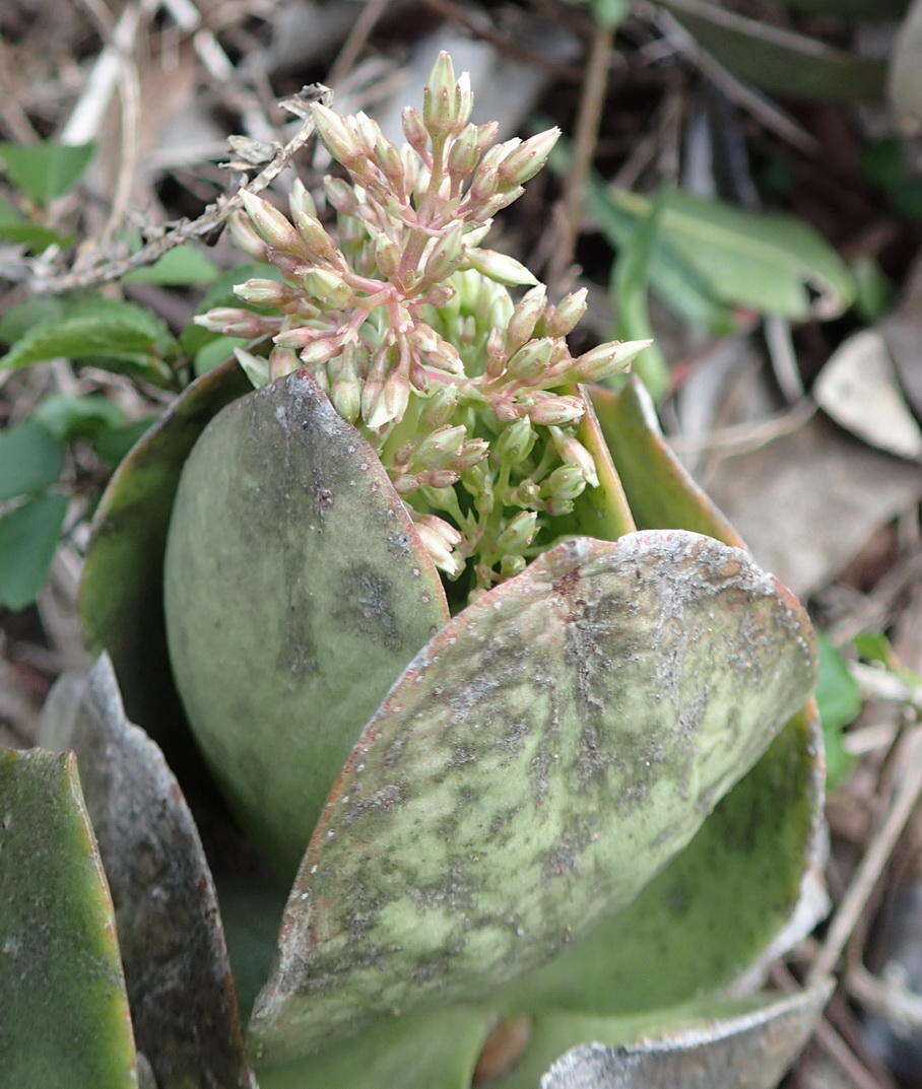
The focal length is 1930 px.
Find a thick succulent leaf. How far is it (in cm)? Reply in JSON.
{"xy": [535, 775], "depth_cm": 26.0}
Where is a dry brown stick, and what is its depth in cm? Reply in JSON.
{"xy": [185, 225], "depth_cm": 30.6}
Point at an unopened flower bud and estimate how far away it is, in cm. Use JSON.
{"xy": [607, 359], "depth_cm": 26.4}
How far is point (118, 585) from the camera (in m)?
0.310
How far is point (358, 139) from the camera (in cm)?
26.2
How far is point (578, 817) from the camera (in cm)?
26.8
